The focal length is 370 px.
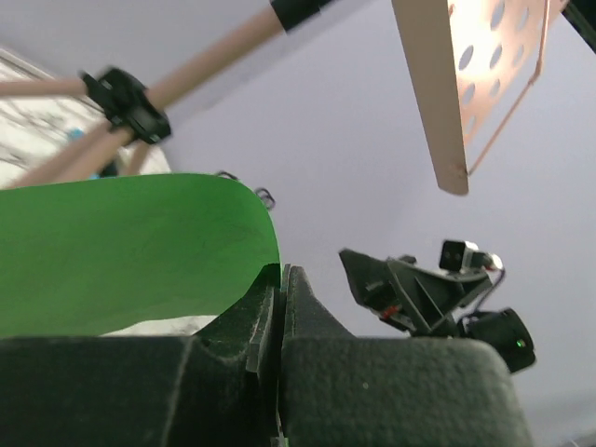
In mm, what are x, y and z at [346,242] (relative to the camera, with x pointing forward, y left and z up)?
(837, -105, -33)

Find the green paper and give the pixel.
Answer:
[122, 248]

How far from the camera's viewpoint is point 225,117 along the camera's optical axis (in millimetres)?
968

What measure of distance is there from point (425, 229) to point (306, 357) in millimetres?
804

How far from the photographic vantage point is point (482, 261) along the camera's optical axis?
0.447 m

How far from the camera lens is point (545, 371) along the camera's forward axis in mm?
699

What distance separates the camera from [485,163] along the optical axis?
2.509ft

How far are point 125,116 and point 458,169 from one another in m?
0.271

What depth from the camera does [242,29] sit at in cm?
26.7

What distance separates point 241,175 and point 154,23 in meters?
0.377

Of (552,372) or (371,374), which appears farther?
(552,372)

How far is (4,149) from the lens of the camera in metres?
0.497

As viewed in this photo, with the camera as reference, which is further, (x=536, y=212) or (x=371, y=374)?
(x=536, y=212)

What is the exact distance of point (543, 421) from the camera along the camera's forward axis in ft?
2.276

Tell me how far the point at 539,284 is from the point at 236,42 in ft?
2.398

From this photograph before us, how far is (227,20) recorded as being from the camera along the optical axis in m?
0.753

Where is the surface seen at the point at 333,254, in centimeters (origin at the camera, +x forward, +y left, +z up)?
(84.3, -7.5, -6.1)

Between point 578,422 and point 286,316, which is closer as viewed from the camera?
point 286,316
